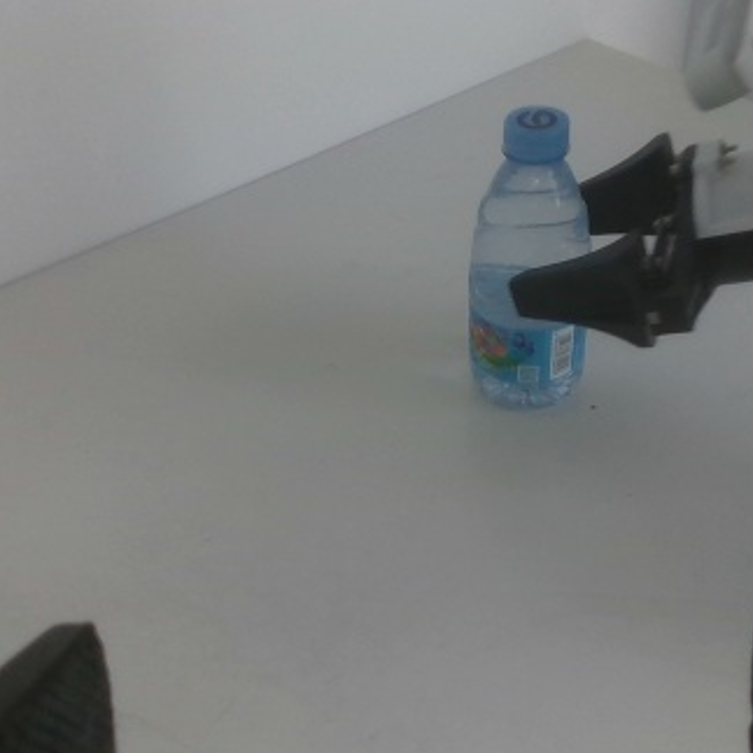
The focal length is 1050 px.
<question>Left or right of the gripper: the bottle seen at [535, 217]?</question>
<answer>The bottle seen at [535, 217] lies to the gripper's right.</answer>
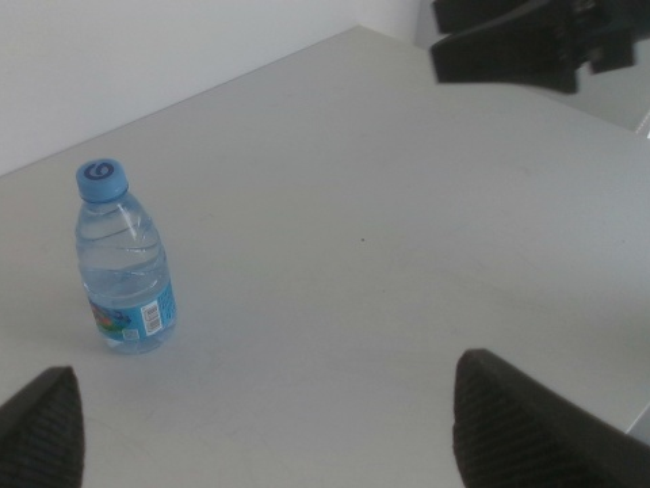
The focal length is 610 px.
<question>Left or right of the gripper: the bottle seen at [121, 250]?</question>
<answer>The bottle seen at [121, 250] lies to the gripper's left.</answer>
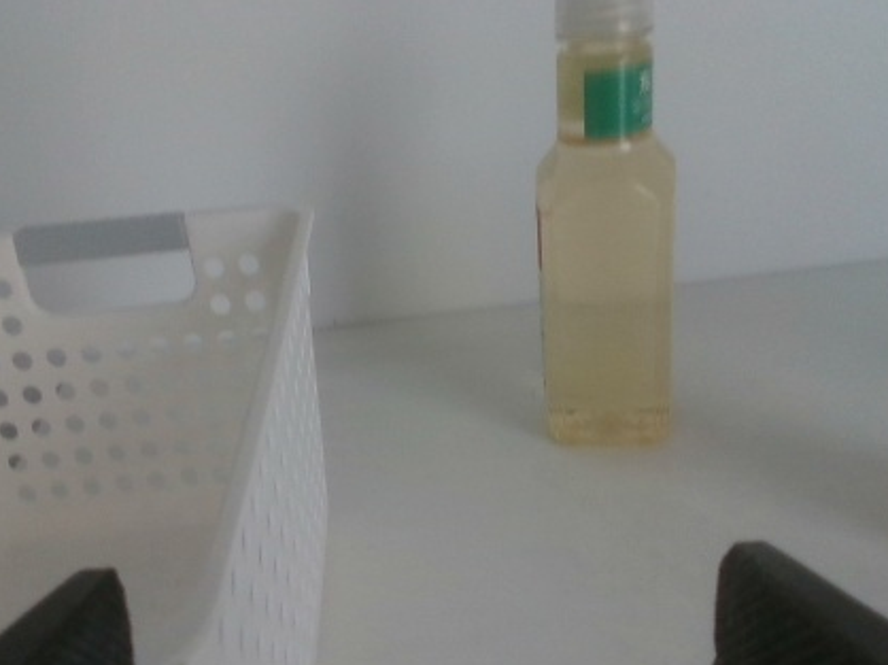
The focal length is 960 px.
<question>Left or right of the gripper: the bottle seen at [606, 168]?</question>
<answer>The bottle seen at [606, 168] lies to the gripper's right.</answer>
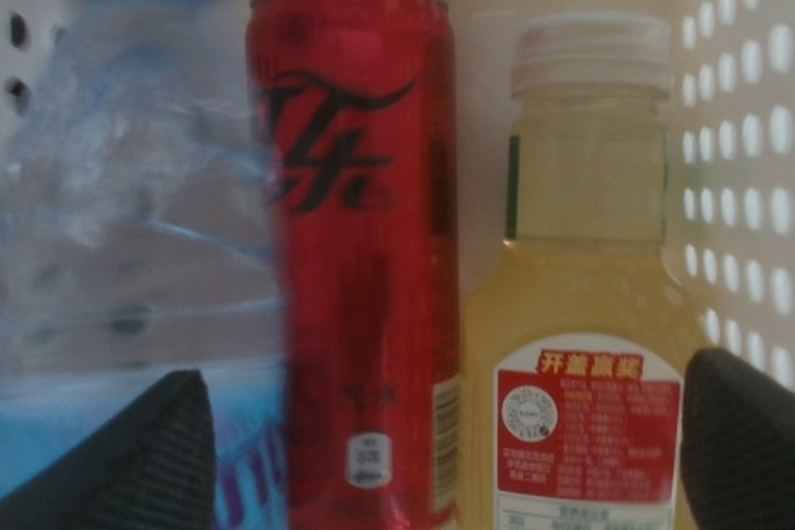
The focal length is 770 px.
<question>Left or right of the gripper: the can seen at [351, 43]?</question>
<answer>The can seen at [351, 43] lies to the gripper's left.</answer>
